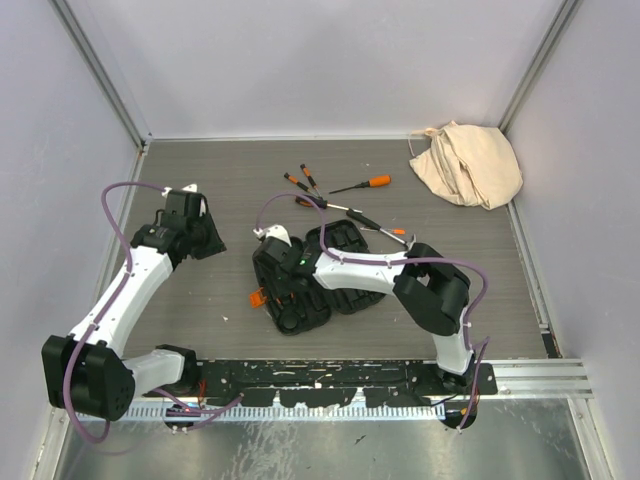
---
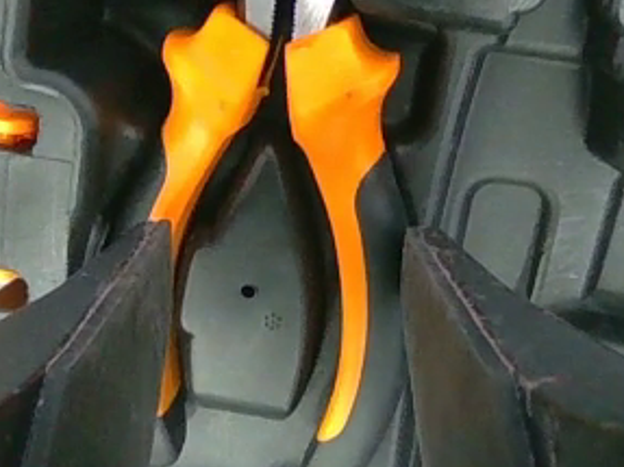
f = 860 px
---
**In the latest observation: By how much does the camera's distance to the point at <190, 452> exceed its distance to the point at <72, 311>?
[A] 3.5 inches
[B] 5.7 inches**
A

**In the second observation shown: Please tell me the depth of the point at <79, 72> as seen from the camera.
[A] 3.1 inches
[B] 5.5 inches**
B

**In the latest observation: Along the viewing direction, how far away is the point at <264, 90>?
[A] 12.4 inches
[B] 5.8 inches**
B

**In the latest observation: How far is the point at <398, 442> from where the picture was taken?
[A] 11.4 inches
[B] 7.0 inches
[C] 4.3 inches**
B

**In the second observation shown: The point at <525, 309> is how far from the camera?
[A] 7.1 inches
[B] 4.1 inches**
B

